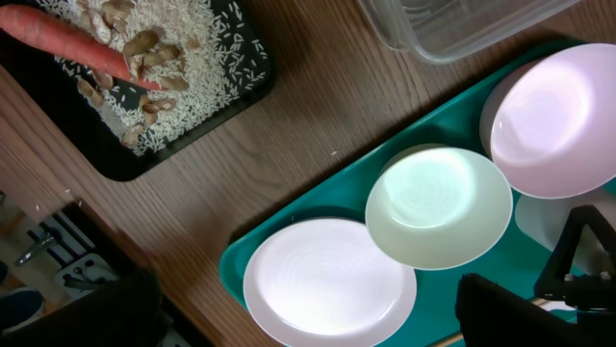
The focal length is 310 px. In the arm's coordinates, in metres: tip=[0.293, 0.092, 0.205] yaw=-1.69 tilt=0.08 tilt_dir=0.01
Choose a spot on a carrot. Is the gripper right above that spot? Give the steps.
Carrot: at (29, 24)
Where the gripper would land: (311, 127)
Gap right in the picture ~ -0.225 m
Gap up in the picture ~ 0.084 m
Picture right, in the arm's axes = (cos(yaw), sin(yaw)) = (cos(-1.69), sin(-1.69)) = (-0.119, -0.993)
Picture up, in the arm's axes = (-sin(yaw), cos(yaw)) = (0.993, -0.119)
Move = gap right * picture right + gap up * picture up = -0.225 * (-0.119, -0.993) + 0.084 * (0.993, -0.119) = (0.110, 0.213) m
New position = tip + move = (0.293, 0.092) + (0.110, 0.213) = (0.403, 0.305) m
Distance to move = sqrt(0.110**2 + 0.213**2) = 0.240 m
Lined up (within 0.02 m)? 0.240 >= 0.02, so no
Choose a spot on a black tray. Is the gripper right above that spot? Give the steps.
Black tray: at (31, 66)
Where the gripper would land: (311, 127)
Gap right in the picture ~ -0.247 m
Gap up in the picture ~ 0.052 m
Picture right, in the arm's axes = (cos(yaw), sin(yaw)) = (cos(-1.69), sin(-1.69)) = (-0.119, -0.993)
Picture up, in the arm's axes = (-sin(yaw), cos(yaw)) = (0.993, -0.119)
Move = gap right * picture right + gap up * picture up = -0.247 * (-0.119, -0.993) + 0.052 * (0.993, -0.119) = (0.081, 0.239) m
New position = tip + move = (0.293, 0.092) + (0.081, 0.239) = (0.374, 0.331) m
Distance to move = sqrt(0.081**2 + 0.239**2) = 0.252 m
Lined up (within 0.02 m)? 0.252 >= 0.02, so no
